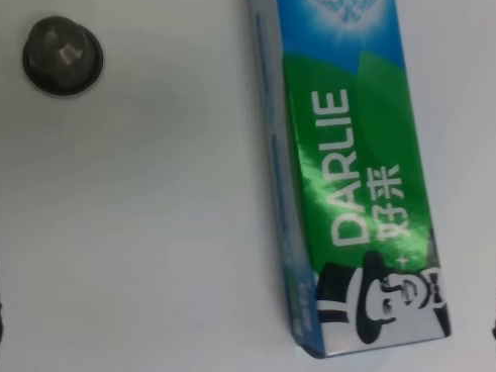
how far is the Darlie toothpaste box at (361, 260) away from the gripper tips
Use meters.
The gap is 0.136 meters.
